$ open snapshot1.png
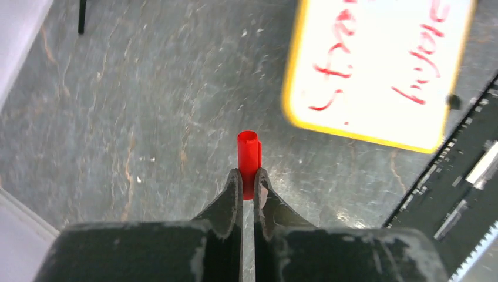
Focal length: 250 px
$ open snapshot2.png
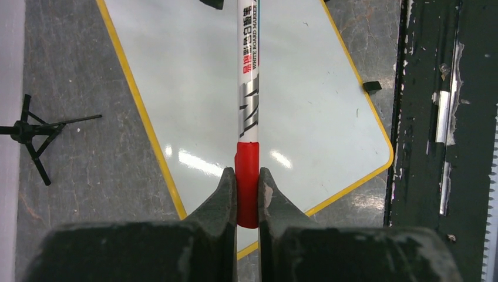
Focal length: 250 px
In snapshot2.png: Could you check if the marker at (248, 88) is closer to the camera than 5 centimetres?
No.
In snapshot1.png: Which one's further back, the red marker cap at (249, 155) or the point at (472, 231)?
The point at (472, 231).
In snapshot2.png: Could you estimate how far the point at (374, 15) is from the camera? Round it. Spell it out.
Thirty-six centimetres.
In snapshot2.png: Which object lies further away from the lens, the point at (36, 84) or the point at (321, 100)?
The point at (36, 84).
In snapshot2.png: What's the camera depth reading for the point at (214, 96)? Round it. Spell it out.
Twenty-four centimetres.
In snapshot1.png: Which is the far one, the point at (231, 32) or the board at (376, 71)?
The point at (231, 32).
